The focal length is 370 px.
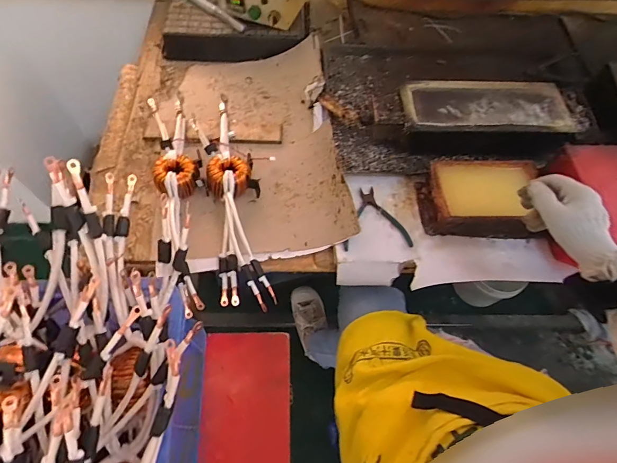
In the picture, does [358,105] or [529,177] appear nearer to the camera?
[529,177]

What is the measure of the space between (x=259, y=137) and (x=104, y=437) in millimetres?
615

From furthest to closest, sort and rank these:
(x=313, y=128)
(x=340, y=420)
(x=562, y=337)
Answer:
(x=562, y=337)
(x=313, y=128)
(x=340, y=420)

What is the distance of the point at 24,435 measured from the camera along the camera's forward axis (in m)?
0.379

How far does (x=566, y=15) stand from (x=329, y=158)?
98.1 centimetres

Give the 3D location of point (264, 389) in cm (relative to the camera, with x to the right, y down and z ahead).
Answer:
(-7.7, 27.7, 64.4)

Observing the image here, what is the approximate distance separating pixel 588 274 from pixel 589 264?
0.015 meters

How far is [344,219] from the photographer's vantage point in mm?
695

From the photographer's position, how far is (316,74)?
0.896 meters

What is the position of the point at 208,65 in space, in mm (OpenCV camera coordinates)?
(-258, -426, 947)

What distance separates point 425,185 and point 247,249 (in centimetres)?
38.8

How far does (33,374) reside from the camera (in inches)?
16.60

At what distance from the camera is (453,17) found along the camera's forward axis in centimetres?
117.3

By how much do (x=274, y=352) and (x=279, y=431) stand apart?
0.128 metres

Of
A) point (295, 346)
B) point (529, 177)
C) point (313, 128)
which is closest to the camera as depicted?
point (529, 177)

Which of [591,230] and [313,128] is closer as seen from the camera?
[591,230]

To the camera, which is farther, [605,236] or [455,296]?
[455,296]

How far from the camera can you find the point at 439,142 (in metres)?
1.064

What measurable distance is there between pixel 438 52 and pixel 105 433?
1126mm

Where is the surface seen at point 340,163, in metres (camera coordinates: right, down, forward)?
(0.070, -0.146, 0.797)

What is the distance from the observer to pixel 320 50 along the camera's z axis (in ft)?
2.904

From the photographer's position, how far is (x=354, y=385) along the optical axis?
1.948 ft

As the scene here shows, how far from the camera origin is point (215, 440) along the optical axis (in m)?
0.597
